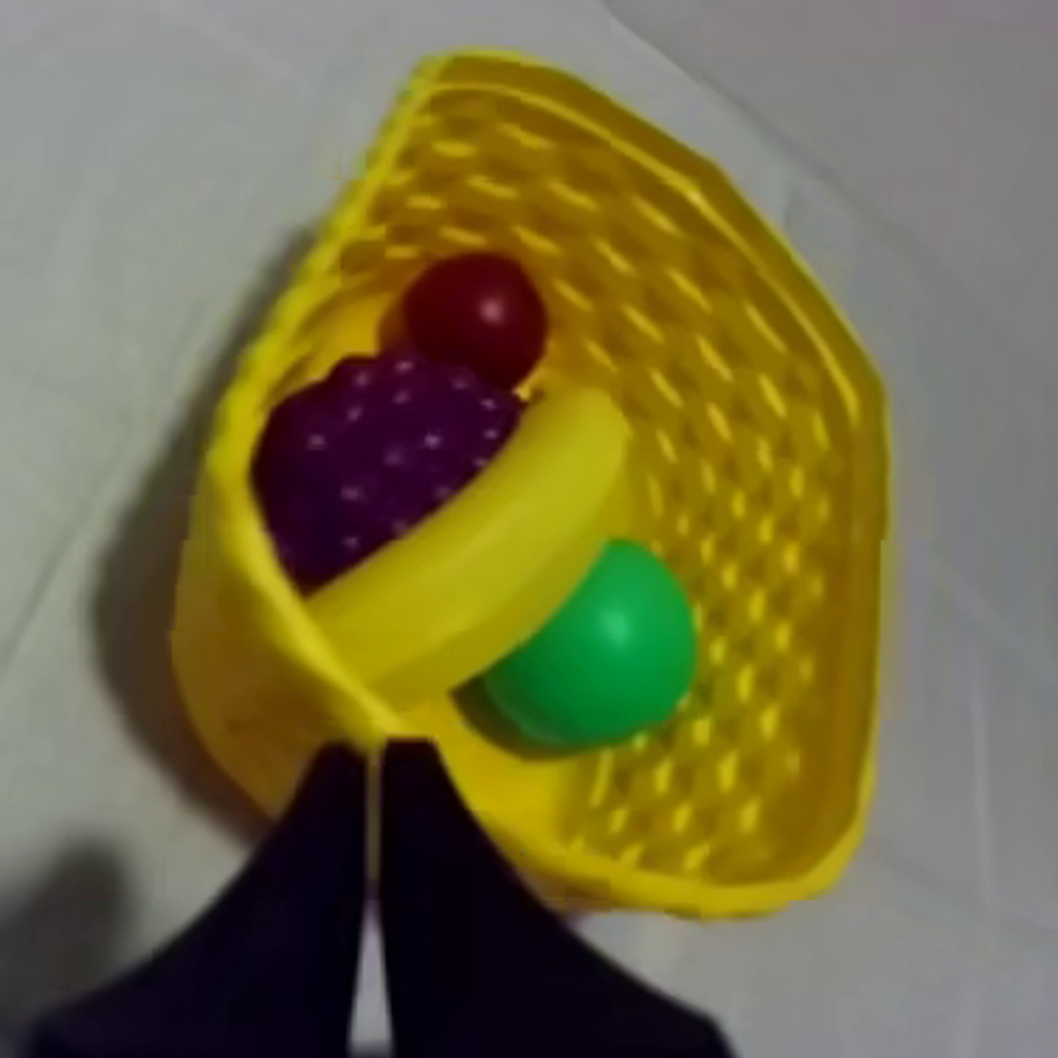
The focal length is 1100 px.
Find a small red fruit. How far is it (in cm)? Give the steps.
Location: (474, 302)
Endpoints: (414, 282), (545, 341)
Span in pixels = sqrt((545 - 414)^2 + (341 - 282)^2) = 144 px
Real span: about 4.5 cm
Distance from the camera = focal length * real span / span in pixels = 1100 * 4.5 / 144 = 34.4 cm
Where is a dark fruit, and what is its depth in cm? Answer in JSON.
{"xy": [395, 429], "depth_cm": 28.7}
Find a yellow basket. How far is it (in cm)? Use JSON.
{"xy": [696, 820], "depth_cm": 28.9}
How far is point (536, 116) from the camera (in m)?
0.307
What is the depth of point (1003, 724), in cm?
48.6
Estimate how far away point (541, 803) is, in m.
0.316
